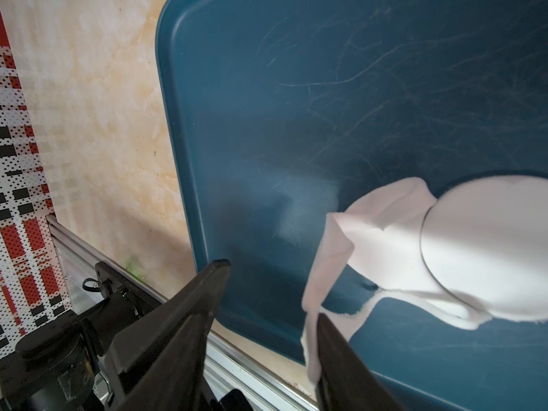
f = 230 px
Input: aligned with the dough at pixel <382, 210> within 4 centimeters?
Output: no
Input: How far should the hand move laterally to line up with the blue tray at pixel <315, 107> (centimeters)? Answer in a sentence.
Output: The sideways correction needed to align the end effector with the blue tray at pixel <315, 107> is 3.6 centimeters right.
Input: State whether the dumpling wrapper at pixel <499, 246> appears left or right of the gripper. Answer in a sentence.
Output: To reach the dumpling wrapper at pixel <499, 246>, the hand has to go right.
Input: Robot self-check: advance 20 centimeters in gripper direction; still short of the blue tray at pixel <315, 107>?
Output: no
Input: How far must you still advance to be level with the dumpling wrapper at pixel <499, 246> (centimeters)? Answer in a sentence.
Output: To be level with the dumpling wrapper at pixel <499, 246>, the gripper must still advance 2.7 centimeters.
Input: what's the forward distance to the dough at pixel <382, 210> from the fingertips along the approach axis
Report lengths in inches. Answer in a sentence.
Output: The forward distance from the fingertips along the gripper's pointing direction to the dough at pixel <382, 210> is 2.0 inches.
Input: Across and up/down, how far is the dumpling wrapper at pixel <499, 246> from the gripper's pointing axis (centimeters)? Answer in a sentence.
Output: The sideways and vertical offset from the gripper's axis to the dumpling wrapper at pixel <499, 246> is 11.6 centimeters right and 2.2 centimeters up.
